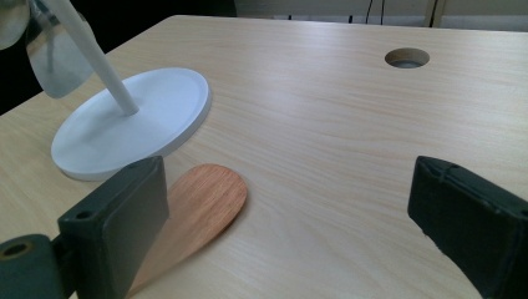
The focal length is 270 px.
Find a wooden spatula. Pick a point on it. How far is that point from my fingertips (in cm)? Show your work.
Where the fingertips would meet: at (285, 164), depth ≈ 11.2 cm
Wooden spatula: at (199, 212), depth ≈ 22.5 cm
Ahead = object depth - fingertip depth = 22.5 - 11.2 = 11.3 cm
Right of the fingertips ≈ -6.2 cm
Down from the fingertips ≈ 4.6 cm
Distance = √(ahead² + right² + down²) = √(11.3² + (-6.2)² + 4.6²) = 13.7 cm
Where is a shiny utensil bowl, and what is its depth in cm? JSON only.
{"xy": [52, 59], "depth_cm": 29.8}
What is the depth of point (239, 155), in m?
0.272
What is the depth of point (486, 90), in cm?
26.4
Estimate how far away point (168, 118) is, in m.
0.323
